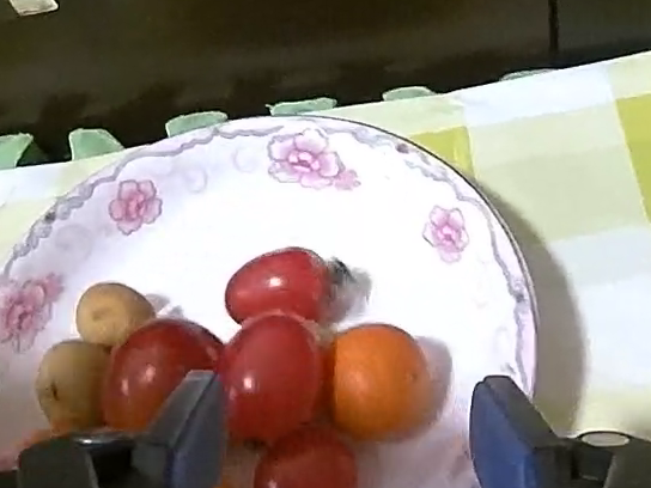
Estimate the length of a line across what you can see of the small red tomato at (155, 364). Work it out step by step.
True size ≈ 3.8 cm
Edge pixels: (102, 413), (198, 326)
Size in the image = √((198 - 102)² + (413 - 326)²) = 130 px
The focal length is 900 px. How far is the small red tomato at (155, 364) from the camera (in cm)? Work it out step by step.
Distance from the camera = focal length · true size / size in the image = 900 · 3.8 / 130 = 26.3 cm
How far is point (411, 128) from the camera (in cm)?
33.9
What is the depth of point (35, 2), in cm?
31.8
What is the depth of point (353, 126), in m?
0.301
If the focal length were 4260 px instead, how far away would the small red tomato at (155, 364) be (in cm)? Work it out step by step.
Distance from the camera = focal length · true size / size in the image = 4260 · 3.8 / 130 = 124.5 cm
